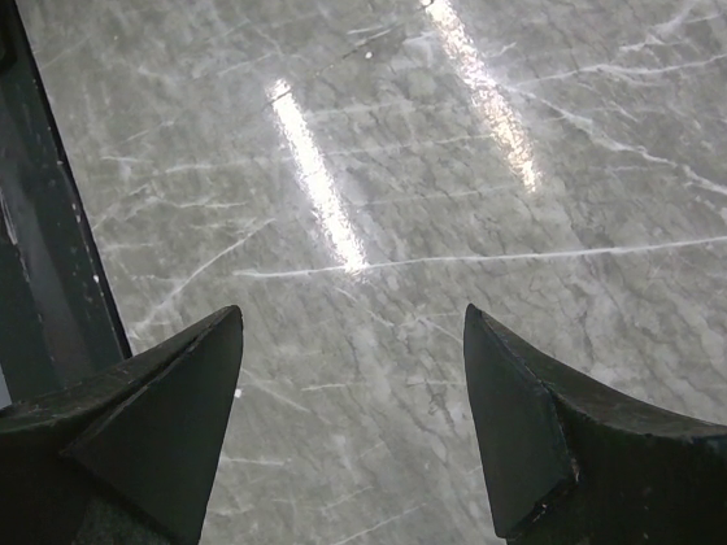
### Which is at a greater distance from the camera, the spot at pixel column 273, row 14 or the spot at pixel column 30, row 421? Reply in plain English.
Ranking the spot at pixel column 273, row 14 and the spot at pixel column 30, row 421 by depth, the farther comes out as the spot at pixel column 273, row 14.

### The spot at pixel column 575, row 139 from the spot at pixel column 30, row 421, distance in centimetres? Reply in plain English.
The distance from the spot at pixel column 575, row 139 to the spot at pixel column 30, row 421 is 29.4 centimetres.

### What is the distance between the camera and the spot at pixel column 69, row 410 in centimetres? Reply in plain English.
The camera's distance to the spot at pixel column 69, row 410 comes out to 7.6 centimetres.

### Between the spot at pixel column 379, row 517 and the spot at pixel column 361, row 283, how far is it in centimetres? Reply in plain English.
The spot at pixel column 361, row 283 and the spot at pixel column 379, row 517 are 14.5 centimetres apart.

